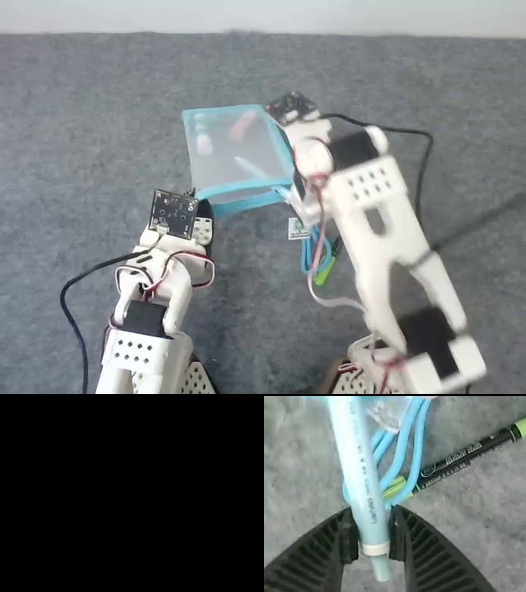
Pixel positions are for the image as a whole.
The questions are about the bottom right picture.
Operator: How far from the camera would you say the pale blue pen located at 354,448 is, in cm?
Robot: 11.8 centimeters.
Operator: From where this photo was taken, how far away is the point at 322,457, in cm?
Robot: 22.6 centimeters.
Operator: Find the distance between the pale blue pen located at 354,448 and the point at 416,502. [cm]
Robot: 12.5 centimeters.
